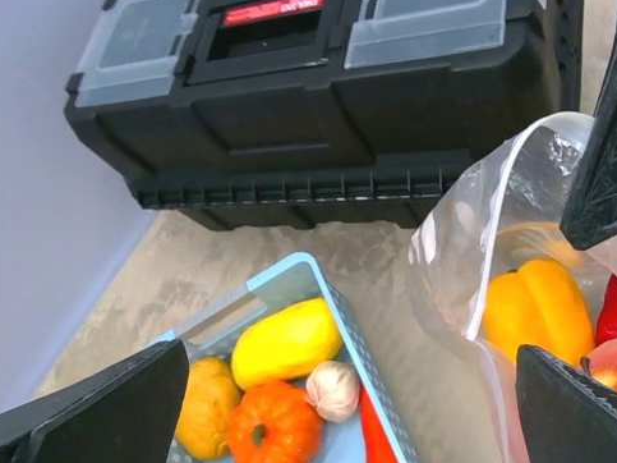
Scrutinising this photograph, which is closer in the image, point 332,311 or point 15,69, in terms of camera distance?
point 332,311

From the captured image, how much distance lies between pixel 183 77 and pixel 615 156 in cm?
34.5

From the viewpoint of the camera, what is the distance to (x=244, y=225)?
2.071 ft

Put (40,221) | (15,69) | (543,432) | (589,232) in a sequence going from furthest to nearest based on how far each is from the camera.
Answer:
(40,221)
(15,69)
(589,232)
(543,432)

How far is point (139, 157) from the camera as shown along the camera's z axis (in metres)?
0.51

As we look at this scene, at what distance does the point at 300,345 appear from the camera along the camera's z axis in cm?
46.6

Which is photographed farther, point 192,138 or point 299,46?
point 192,138

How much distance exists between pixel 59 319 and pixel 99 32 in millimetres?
344

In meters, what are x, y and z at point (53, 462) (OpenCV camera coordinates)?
(-0.040, 0.036, 0.090)

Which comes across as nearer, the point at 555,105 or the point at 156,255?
the point at 555,105

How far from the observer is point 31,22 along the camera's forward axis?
56.4 centimetres

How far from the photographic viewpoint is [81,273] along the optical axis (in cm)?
69.0

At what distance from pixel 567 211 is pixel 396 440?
23.8 cm

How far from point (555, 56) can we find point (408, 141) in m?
0.11

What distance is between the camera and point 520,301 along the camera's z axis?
1.152ft

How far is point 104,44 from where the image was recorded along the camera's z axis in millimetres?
514

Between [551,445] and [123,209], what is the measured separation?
0.65m

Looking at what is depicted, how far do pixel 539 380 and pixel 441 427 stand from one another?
1.123 feet

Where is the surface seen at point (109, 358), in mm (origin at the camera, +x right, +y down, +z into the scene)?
(-221, 143, 640)

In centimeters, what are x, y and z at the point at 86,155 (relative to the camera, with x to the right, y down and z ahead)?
(-24.3, -8.3, 64.7)

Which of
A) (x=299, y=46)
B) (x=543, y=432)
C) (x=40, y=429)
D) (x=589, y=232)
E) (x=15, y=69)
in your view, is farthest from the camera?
(x=15, y=69)

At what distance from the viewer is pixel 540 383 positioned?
0.385 feet

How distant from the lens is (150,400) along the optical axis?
4.96 inches
